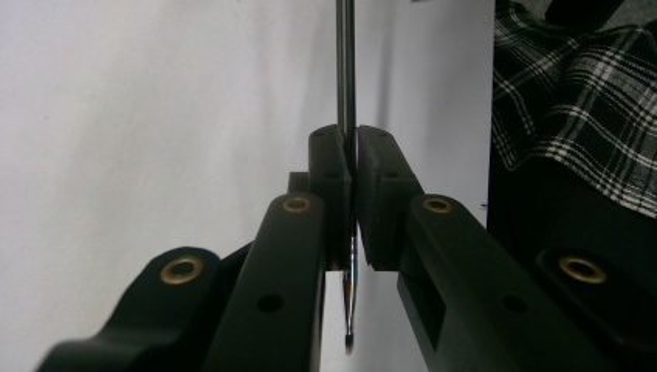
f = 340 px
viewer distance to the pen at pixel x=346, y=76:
0.10 m
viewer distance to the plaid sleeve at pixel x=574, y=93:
0.21 m
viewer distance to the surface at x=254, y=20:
0.20 m
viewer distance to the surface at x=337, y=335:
0.16 m
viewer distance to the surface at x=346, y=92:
0.10 m
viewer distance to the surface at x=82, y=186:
0.18 m
